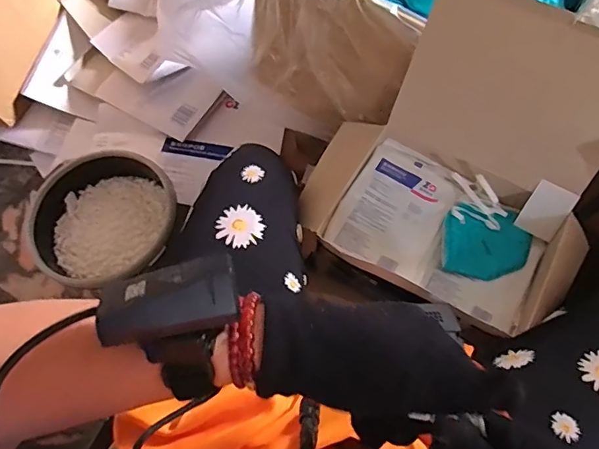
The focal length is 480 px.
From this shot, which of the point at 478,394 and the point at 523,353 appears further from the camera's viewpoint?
the point at 523,353

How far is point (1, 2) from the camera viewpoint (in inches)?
40.55

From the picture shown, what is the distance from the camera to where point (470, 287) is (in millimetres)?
573

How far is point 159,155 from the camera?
1.04 meters

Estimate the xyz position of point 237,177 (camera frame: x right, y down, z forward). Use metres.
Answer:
(-0.070, -0.053, 0.545)

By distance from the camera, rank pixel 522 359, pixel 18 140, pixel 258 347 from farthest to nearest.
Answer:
pixel 18 140 → pixel 522 359 → pixel 258 347

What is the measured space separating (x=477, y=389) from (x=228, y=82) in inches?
36.08

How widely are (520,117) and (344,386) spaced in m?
0.43

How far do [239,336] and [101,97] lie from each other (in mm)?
1018

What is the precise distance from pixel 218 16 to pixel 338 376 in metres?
0.56

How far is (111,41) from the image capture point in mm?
1137

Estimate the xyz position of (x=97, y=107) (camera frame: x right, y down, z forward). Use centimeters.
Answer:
(-46.0, -26.7, 111.6)

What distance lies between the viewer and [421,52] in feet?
1.86

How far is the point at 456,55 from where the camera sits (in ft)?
1.81

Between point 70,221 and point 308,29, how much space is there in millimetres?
558

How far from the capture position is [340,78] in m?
0.65

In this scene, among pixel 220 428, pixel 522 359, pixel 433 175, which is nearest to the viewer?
pixel 220 428

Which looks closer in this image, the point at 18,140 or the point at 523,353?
the point at 523,353

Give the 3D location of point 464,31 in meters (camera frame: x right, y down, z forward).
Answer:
(0.190, -0.221, 0.533)

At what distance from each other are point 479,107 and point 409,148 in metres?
0.11

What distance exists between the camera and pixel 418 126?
2.039ft

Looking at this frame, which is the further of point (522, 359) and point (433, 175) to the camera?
point (433, 175)

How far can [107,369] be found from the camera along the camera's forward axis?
274 mm
